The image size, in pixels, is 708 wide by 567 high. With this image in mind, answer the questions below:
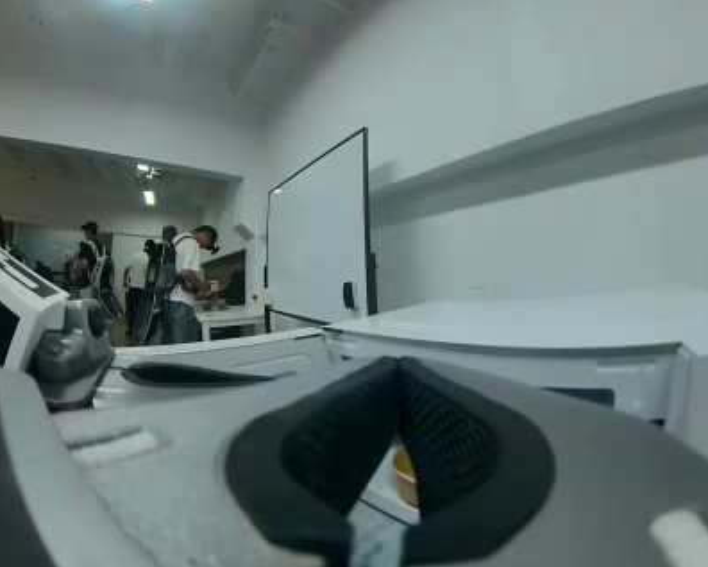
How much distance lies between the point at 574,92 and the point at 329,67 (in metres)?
1.744

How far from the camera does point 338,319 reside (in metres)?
1.263

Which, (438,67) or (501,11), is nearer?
(501,11)

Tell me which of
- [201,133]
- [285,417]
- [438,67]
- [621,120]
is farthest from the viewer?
[201,133]

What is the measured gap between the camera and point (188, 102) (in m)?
2.177

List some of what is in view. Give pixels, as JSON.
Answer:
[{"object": "container", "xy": [399, 462]}]

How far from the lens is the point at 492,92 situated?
726 mm

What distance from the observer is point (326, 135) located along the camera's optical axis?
163.3 cm

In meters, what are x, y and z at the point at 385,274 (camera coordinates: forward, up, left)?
(1.448, 0.045, -0.166)

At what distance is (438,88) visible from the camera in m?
0.908

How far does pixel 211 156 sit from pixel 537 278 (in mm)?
2898

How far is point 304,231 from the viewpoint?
1.505 metres

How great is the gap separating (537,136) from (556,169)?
14.9 cm

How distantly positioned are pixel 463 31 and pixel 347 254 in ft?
3.697

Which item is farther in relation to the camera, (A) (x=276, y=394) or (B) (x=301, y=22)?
(B) (x=301, y=22)

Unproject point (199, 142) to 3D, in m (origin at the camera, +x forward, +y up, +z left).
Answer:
(2.318, 1.314, 1.596)

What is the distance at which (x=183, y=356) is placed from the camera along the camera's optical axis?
0.240 meters

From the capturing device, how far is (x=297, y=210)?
1578 mm
